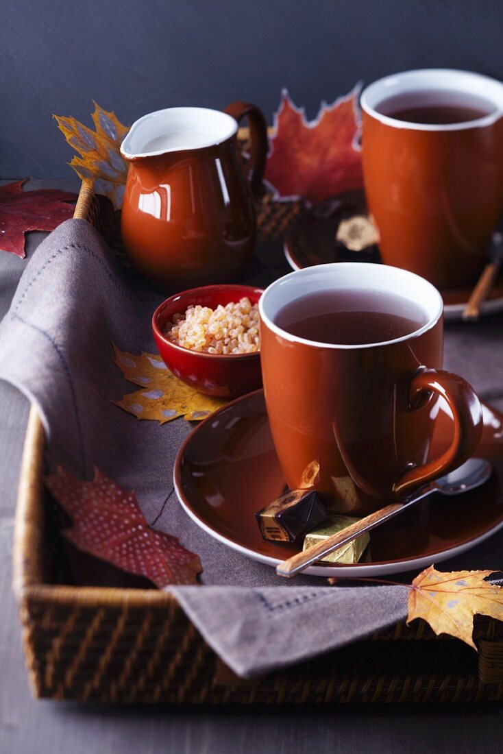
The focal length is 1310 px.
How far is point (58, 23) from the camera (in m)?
0.79
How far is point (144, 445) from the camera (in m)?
0.67
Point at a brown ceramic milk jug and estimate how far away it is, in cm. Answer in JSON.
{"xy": [192, 195], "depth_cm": 72.1}
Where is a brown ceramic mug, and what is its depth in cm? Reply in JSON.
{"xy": [362, 393], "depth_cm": 57.9}
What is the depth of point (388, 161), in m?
0.74
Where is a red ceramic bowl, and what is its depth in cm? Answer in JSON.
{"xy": [202, 363], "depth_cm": 67.7}
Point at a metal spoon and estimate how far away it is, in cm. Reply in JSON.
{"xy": [378, 517], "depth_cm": 60.1}
